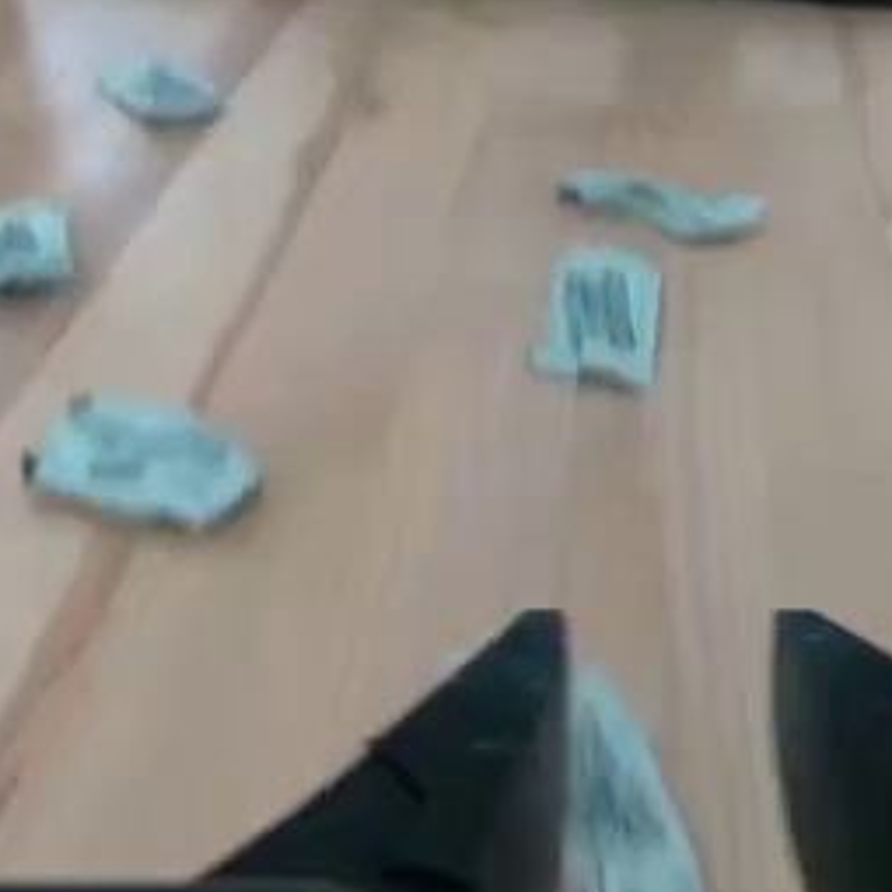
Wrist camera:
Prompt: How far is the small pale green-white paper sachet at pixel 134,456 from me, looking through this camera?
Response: 10.1 in

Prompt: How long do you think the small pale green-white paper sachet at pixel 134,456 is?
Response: 2.0 in

